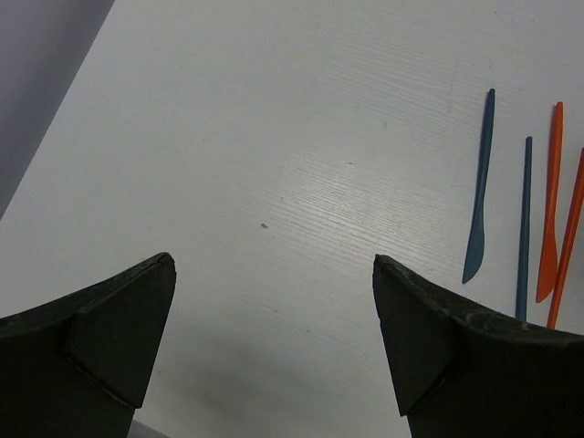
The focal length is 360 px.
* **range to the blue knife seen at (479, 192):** 328 millimetres
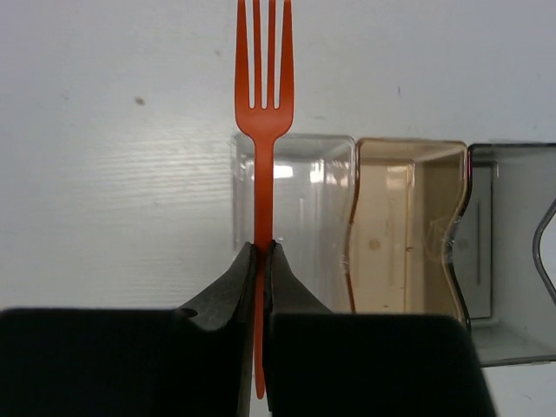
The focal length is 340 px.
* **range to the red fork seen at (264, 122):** 133 millimetres
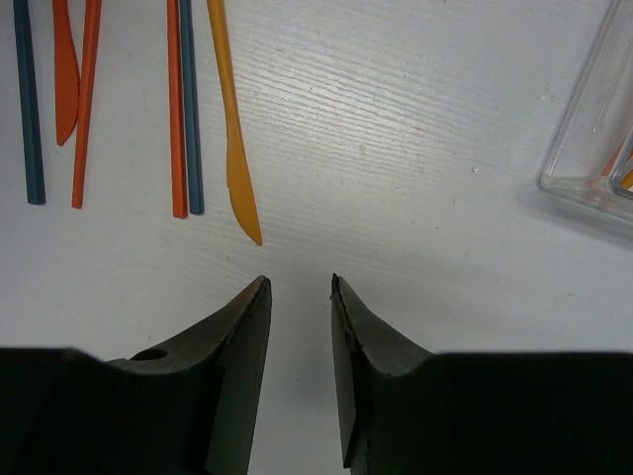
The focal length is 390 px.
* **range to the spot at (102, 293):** 237 millimetres
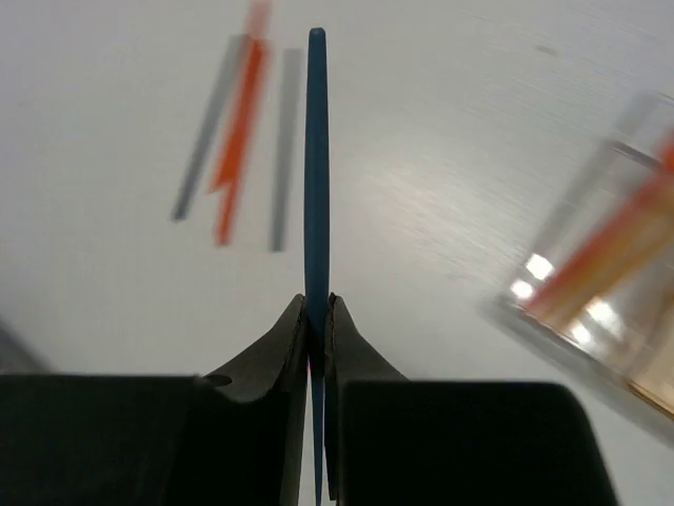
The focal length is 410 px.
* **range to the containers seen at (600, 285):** 304 millimetres
